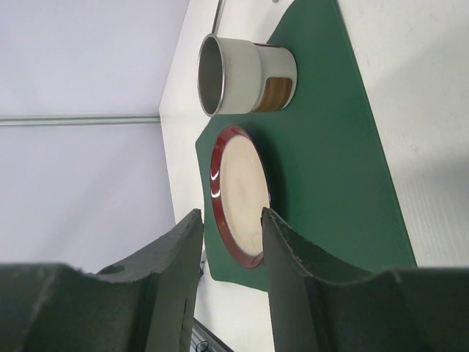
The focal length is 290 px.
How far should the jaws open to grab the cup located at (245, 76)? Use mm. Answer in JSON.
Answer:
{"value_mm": 66}
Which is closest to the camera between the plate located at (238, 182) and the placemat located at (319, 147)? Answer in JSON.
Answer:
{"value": "placemat"}
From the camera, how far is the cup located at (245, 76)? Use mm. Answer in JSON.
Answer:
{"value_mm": 256}
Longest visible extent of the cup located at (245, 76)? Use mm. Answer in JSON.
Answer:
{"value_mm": 105}
